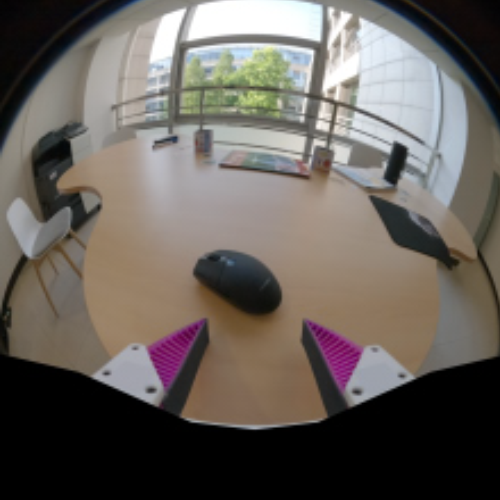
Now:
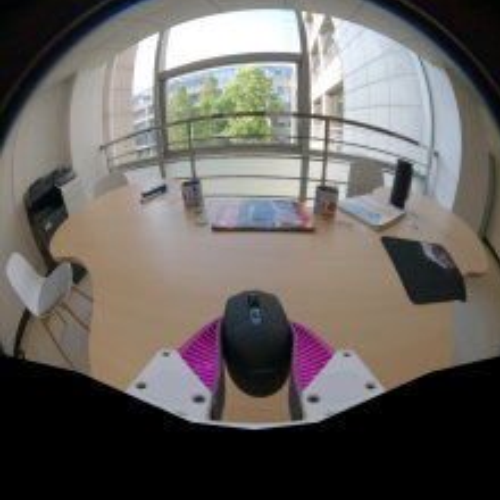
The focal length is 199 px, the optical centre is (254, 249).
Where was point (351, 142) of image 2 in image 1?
[358, 129]
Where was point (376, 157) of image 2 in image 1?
[381, 148]
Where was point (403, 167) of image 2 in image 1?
[398, 148]
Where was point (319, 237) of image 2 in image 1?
[313, 184]
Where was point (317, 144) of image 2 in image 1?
[323, 125]
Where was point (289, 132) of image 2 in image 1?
[298, 112]
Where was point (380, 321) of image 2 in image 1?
[364, 245]
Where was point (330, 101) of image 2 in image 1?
[344, 91]
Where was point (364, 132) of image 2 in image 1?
[373, 124]
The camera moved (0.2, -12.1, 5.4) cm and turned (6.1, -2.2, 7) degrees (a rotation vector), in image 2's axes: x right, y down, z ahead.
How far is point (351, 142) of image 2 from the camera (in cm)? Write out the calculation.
Match in image 1: (358, 129)
Lens distortion: too large to triangulate
Depth ≈ 154.2 cm
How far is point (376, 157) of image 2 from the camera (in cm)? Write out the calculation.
Match in image 1: (381, 148)
Lens distortion: too large to triangulate
Depth ≈ 160.6 cm
